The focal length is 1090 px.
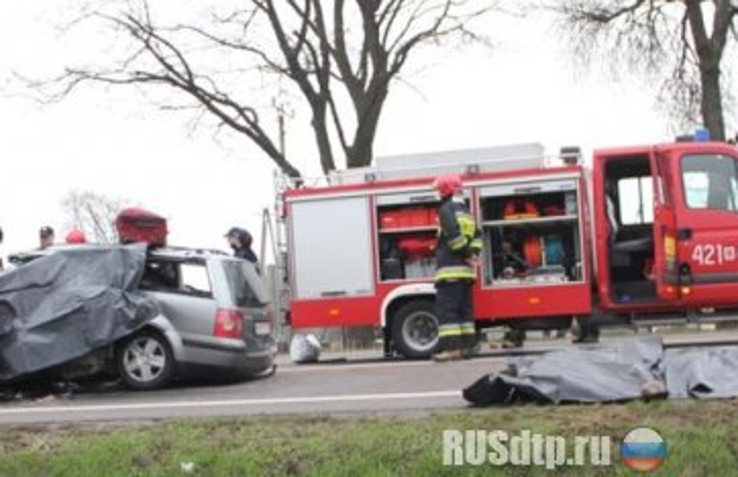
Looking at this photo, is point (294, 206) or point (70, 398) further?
point (294, 206)

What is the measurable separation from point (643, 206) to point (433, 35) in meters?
15.9

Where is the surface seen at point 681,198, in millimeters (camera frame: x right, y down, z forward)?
(3910, -489, 14172)

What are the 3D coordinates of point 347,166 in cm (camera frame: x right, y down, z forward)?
(-59, -195, 2972)

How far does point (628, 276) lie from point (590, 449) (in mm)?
7432

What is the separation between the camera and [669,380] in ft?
29.8

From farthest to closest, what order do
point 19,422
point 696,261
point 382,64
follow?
point 382,64 → point 696,261 → point 19,422

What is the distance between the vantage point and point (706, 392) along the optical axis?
28.7 ft

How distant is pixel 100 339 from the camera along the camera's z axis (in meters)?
11.8

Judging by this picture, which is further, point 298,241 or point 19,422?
point 298,241

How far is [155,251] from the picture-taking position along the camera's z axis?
1282 cm

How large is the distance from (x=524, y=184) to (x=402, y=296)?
2.24 metres

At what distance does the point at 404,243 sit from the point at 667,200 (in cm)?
354

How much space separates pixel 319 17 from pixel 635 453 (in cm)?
2486

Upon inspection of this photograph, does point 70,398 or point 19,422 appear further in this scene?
point 70,398

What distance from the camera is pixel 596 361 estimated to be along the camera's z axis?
9292mm

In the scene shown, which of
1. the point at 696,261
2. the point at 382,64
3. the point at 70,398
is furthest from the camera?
the point at 382,64

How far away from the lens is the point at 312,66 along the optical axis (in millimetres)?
30746

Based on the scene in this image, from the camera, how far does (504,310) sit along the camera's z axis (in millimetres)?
14737

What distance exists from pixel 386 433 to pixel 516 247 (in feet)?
24.7

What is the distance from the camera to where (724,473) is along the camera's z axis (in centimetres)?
745

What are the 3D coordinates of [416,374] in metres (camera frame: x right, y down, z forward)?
(0.52, 1.49, 12.03)

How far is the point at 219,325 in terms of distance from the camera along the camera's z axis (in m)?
12.5
